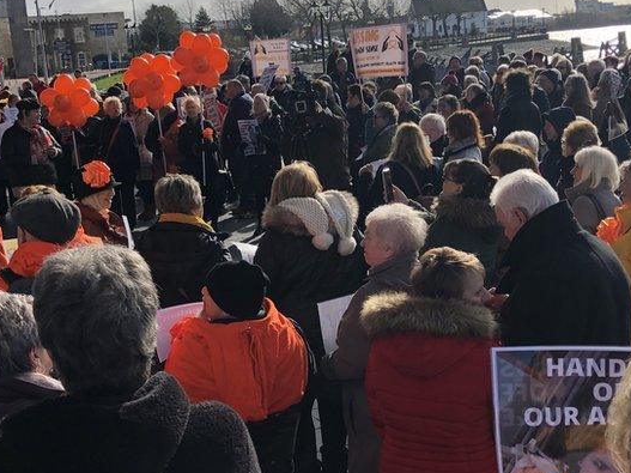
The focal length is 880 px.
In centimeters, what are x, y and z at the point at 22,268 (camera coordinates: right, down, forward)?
(-139, 15, 412)

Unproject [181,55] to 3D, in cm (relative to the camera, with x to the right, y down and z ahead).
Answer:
(-170, -229, 1104)

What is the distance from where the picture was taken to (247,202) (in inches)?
515

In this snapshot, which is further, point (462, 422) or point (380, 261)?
point (380, 261)

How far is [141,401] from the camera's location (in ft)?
5.84

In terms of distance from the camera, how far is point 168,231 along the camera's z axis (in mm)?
4819

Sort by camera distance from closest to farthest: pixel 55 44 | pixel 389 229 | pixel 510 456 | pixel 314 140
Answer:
pixel 510 456 → pixel 389 229 → pixel 314 140 → pixel 55 44

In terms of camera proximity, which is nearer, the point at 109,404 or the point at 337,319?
the point at 109,404

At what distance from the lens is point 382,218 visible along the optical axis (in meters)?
4.17

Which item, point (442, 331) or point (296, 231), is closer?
point (442, 331)

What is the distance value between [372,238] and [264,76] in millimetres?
12920

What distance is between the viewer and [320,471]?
194 inches

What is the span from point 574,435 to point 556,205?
3.69 ft

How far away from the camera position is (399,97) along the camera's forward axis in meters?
11.2

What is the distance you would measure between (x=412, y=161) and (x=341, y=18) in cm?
7267

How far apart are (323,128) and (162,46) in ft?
187

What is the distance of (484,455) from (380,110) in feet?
21.0

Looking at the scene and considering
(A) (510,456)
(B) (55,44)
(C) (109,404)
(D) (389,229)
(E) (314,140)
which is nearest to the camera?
(C) (109,404)

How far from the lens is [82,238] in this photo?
4.64 m

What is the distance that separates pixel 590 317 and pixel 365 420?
3.80ft

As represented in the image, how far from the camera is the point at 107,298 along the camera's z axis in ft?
6.22

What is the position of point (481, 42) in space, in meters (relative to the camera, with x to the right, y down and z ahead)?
(13.41, -15.64, 70.78)

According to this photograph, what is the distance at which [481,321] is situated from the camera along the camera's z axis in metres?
3.21
